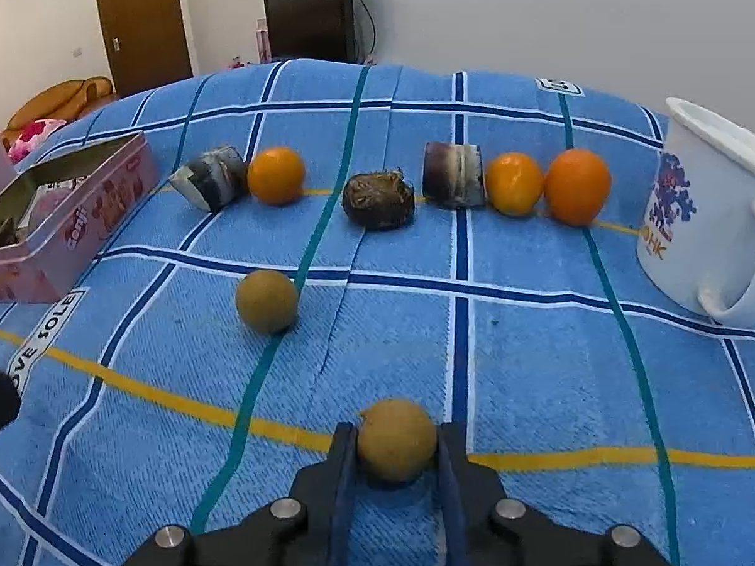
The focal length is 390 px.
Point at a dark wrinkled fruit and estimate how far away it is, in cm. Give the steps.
Location: (378, 200)
Edge pixels: (342, 206), (415, 196)
Size in the image = √((415 − 342)² + (206 − 196)²) = 74 px
Physical size ≈ 4.0 cm
Distance from the camera = focal length × physical size / size in the image = 390 × 4.0 / 74 = 21.1 cm
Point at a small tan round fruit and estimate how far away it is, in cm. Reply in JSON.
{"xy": [396, 456], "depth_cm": 10.6}
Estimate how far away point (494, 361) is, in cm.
14.9
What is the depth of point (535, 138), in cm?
22.8
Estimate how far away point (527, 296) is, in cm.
17.2
